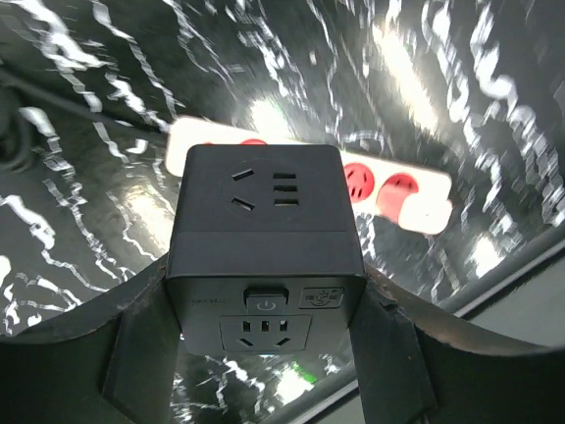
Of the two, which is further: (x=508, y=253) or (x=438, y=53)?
(x=508, y=253)

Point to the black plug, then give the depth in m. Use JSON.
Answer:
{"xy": [257, 218], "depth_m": 0.119}

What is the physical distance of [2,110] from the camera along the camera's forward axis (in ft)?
0.910

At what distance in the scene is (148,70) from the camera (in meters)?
0.299

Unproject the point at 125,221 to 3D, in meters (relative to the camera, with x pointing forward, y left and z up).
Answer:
(0.326, 0.136, -0.008)

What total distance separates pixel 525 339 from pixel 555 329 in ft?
0.138

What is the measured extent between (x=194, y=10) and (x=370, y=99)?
0.543 feet

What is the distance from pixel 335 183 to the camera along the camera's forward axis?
0.131 meters

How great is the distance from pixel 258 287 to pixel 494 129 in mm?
360

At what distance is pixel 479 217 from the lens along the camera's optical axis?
0.403m

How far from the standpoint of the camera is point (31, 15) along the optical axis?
0.273m

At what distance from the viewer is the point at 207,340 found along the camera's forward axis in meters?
0.135

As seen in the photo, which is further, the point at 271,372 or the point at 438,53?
the point at 271,372

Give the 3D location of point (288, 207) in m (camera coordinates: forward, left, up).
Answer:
(0.122, -0.002, 0.001)

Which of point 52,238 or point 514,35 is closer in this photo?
point 52,238

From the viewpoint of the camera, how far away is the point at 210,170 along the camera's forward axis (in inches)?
5.19

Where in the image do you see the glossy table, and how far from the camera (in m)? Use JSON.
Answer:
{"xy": [507, 120], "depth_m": 0.380}

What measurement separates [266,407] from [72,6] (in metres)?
0.410

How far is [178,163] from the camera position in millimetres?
294
